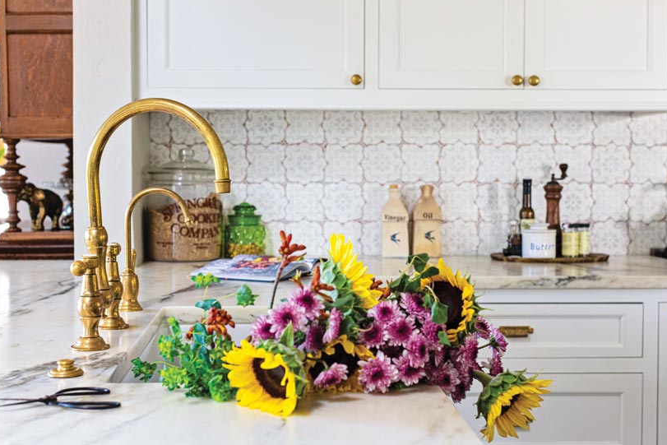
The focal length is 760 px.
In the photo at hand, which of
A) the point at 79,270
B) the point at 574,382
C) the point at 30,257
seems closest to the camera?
the point at 79,270

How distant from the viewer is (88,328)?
1304 millimetres

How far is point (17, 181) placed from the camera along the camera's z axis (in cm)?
263

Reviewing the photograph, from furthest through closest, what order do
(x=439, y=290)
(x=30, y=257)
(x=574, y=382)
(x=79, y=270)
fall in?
(x=30, y=257), (x=574, y=382), (x=79, y=270), (x=439, y=290)

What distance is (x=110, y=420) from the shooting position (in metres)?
0.95

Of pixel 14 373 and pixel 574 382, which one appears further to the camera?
pixel 574 382

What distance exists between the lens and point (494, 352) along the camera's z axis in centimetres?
106

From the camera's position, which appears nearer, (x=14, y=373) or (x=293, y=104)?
(x=14, y=373)

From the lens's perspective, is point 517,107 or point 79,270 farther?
point 517,107

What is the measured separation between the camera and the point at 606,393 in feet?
7.48

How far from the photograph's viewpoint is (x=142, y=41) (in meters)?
2.45

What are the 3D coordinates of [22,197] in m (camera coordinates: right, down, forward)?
(-1.09, -0.09, 2.66)

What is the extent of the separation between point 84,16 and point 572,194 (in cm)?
183

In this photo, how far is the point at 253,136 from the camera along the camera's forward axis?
9.21 feet

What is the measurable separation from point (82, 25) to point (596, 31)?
1.67 metres

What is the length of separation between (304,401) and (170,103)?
595 mm

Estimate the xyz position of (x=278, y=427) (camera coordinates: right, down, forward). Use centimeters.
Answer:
(-7, 25, 91)

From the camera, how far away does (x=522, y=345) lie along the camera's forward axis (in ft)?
7.41

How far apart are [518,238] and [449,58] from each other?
2.24ft

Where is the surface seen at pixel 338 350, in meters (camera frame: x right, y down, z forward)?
(0.01, 0.17, 1.01)

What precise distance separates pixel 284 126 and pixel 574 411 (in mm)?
1401

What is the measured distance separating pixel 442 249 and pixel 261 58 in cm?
98

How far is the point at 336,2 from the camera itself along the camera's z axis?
2.45 meters
